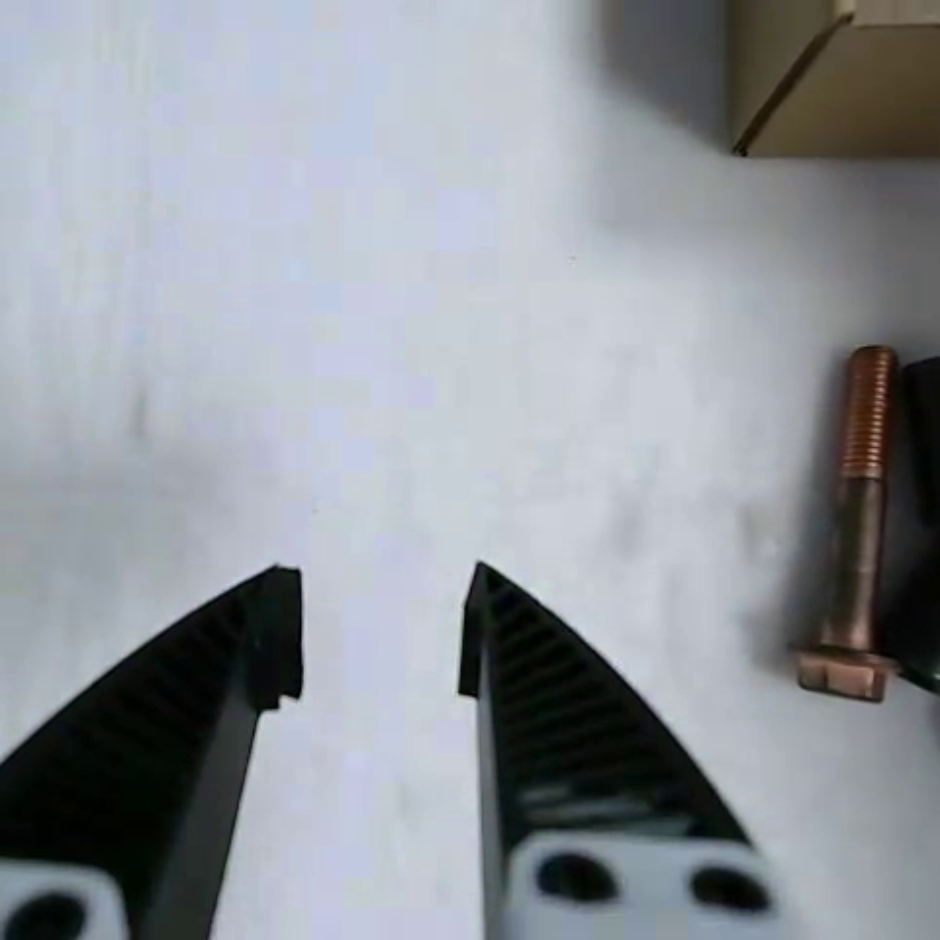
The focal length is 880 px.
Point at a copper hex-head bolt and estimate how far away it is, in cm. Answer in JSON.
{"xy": [841, 664], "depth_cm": 17.7}
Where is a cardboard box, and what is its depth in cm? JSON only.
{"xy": [833, 77], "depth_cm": 17.1}
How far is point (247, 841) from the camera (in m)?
0.195
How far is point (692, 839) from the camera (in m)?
0.080
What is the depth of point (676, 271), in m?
0.206
